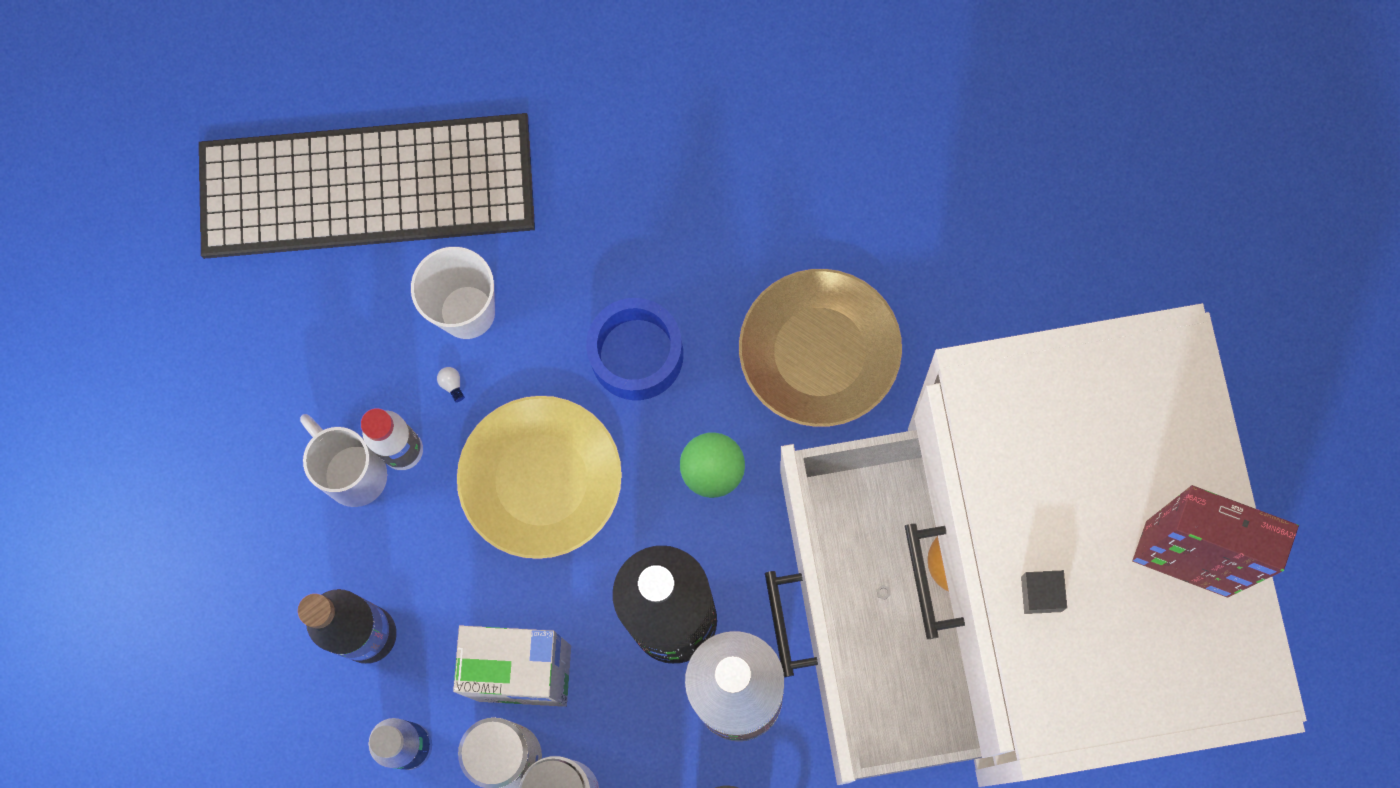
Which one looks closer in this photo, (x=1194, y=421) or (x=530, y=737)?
(x=1194, y=421)

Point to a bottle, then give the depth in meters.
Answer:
[735, 685], 1.590 meters

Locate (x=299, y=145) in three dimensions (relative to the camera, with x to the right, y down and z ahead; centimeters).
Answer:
(-43.2, -26.8, 202.5)

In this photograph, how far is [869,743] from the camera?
1861 mm

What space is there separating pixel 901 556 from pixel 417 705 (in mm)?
513

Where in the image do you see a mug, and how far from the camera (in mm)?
(343, 465), 1958 mm

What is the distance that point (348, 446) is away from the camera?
1957mm

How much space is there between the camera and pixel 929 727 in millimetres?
1862

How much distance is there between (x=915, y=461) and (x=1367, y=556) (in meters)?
0.466

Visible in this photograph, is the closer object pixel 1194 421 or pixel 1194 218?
pixel 1194 421

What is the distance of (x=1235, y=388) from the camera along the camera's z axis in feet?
6.383

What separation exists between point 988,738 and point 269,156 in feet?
3.242

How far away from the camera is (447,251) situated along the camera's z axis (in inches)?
75.21

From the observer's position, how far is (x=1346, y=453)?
192.7 cm

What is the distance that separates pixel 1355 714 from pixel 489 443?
914 mm

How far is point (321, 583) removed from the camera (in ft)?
6.352

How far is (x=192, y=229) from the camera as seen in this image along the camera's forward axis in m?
2.026

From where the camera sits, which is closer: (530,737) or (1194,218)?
(530,737)

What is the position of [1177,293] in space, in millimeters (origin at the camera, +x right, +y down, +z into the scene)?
(501, -105, 1970)
